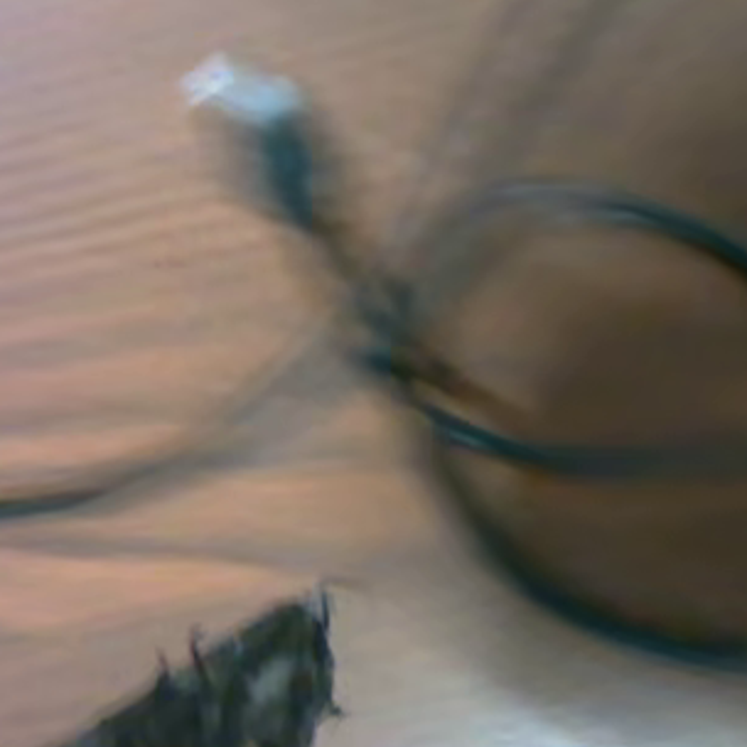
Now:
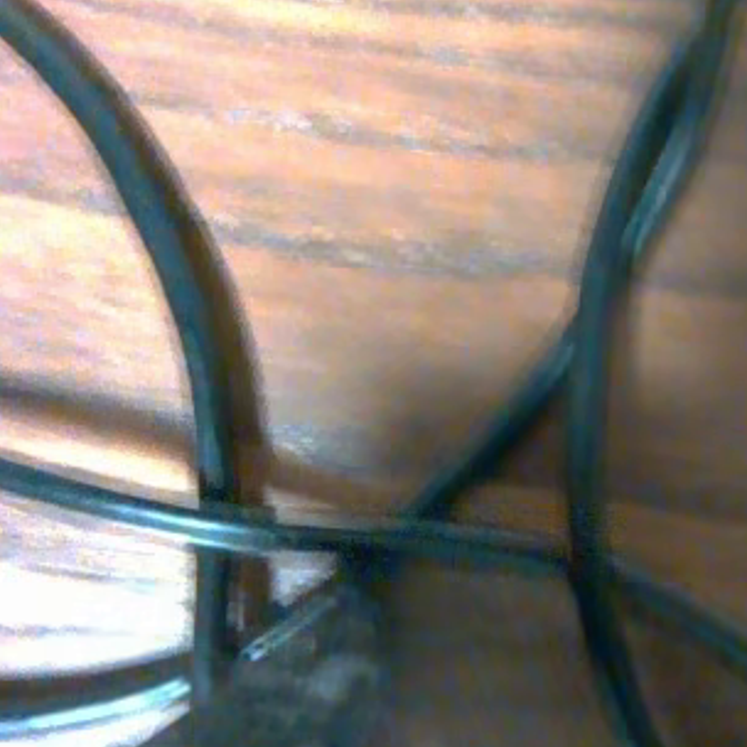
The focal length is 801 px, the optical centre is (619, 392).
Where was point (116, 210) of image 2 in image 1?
[704, 266]
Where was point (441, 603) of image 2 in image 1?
out of view
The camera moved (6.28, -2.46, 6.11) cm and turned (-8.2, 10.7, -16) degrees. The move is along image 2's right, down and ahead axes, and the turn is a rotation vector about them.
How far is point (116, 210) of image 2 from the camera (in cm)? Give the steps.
Same point in image 1: (704, 266)
Lens distortion: small
With the camera's turn undone = (704, 266) rotated by (8.2, -10.7, 16) degrees = (605, 156)
Shift in x = 605 - 116 = 489 px
Pixels from centre = 605 - 619 = -14 px
Depth = (focal length * move right - pixels from centre * move ahead) / shift = (801 * 6.28 - (-14) * 6.11) / 489 = (5030.28 - (-85.54)) / 489 = 5115.82 / 489 = 10.5 cm
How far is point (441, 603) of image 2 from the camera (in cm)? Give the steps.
Same point in image 1: out of view, so can't triangulate
Estimated depth ~ 10.2 cm
